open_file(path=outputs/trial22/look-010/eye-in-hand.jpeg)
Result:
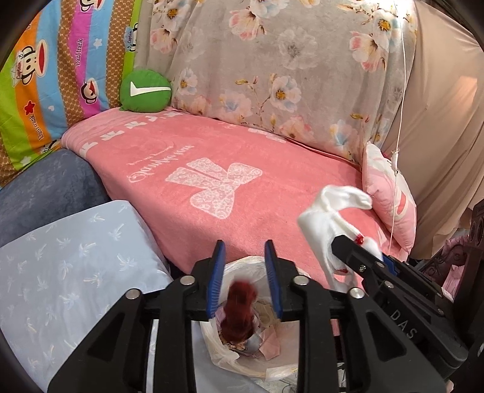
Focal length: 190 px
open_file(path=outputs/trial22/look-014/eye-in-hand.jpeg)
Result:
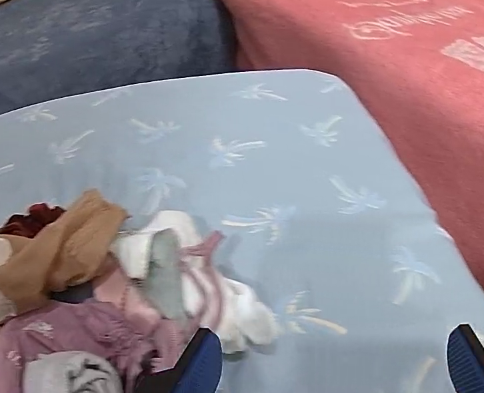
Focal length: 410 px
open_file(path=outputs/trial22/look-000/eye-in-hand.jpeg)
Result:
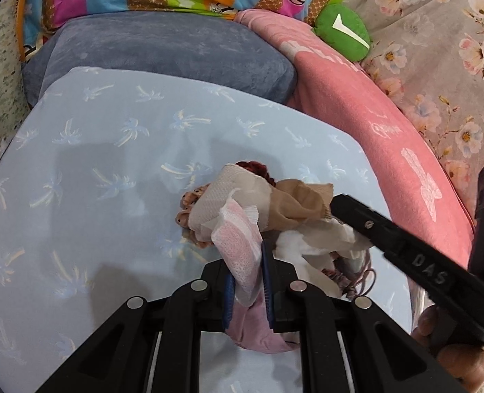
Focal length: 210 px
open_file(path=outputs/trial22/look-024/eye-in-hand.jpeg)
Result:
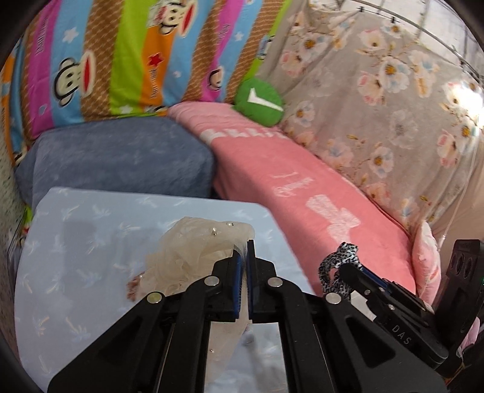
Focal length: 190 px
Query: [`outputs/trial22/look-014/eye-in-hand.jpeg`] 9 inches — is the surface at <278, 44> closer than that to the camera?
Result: no
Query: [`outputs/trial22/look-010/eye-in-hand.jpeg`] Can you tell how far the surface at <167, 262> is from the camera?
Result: 21.2 inches
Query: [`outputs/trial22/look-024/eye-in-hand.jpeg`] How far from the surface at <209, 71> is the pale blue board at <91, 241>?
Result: 36.3 inches
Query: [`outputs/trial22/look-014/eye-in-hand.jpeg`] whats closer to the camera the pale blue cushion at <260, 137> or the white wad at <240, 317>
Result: the white wad
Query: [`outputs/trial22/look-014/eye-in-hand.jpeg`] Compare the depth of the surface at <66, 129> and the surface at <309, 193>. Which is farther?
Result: the surface at <66, 129>
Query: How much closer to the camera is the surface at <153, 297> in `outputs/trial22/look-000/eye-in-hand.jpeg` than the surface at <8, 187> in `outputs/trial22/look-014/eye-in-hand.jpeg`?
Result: 7.5 inches
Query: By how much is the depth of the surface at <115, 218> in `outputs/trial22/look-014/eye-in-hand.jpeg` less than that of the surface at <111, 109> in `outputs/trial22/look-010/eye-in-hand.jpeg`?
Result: 21.7 inches
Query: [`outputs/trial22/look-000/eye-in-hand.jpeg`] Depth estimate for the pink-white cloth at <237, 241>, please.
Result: 3.6 inches
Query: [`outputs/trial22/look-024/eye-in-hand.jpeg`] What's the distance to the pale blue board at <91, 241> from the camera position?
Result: 10.4 inches
